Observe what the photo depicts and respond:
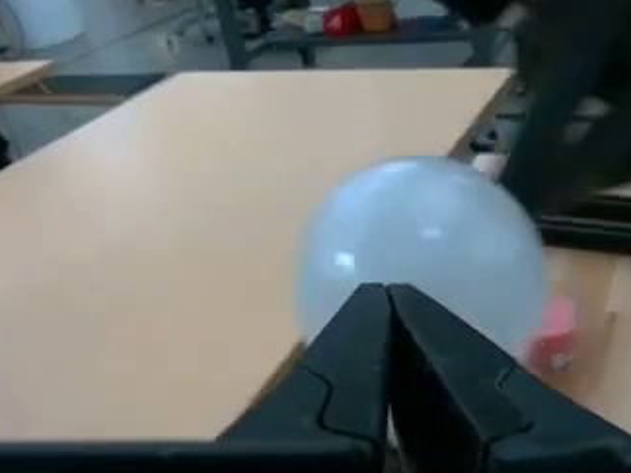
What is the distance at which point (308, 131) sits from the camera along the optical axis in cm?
92.7

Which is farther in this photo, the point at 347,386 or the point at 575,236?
the point at 575,236

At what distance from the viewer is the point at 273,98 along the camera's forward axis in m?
1.082

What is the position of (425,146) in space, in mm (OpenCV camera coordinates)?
(143, -116, 809)

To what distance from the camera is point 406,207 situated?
0.120 meters

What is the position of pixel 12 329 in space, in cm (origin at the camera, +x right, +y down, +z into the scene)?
(-30.2, 9.3, 64.1)

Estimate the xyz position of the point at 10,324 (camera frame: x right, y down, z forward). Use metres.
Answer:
(-0.310, 0.088, 0.652)

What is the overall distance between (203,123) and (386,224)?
37.98 inches

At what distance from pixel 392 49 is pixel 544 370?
2.324 meters

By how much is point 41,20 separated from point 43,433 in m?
4.746

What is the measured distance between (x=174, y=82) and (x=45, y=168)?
1.218 ft

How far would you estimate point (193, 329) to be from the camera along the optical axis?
58.3 centimetres

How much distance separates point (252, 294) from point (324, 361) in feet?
1.778

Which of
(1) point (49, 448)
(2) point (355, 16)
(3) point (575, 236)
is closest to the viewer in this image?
(1) point (49, 448)

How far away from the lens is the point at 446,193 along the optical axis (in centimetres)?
12.1

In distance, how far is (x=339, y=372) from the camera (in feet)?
0.238

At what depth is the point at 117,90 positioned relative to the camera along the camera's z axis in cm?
354.1

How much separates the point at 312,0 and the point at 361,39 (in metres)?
0.647

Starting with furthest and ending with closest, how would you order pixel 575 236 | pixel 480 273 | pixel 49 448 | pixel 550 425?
pixel 575 236 → pixel 480 273 → pixel 550 425 → pixel 49 448

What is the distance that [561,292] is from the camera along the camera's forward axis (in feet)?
1.757

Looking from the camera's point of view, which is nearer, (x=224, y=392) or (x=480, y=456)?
(x=480, y=456)

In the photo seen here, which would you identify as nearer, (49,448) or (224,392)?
(49,448)

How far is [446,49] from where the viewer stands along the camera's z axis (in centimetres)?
247.4
